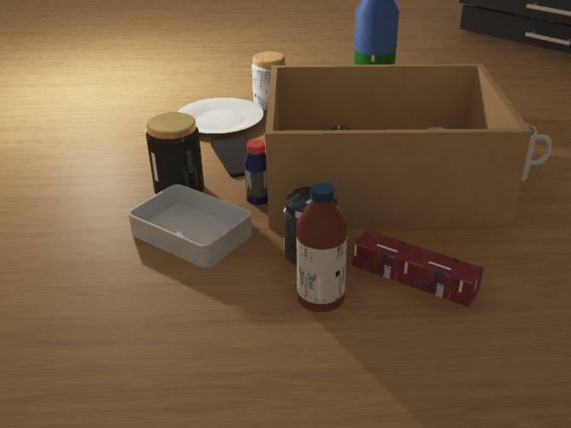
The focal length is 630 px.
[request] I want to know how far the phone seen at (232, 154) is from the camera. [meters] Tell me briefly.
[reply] Roughly 1.25 m from the viewpoint.
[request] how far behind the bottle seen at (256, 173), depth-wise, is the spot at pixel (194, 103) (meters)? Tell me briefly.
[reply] The spot at pixel (194, 103) sits 0.38 m further back.
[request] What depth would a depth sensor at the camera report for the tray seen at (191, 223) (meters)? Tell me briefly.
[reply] Roughly 1.05 m.
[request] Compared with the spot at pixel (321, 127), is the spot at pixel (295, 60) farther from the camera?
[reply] Yes
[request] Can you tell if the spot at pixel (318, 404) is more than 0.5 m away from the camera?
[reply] Yes
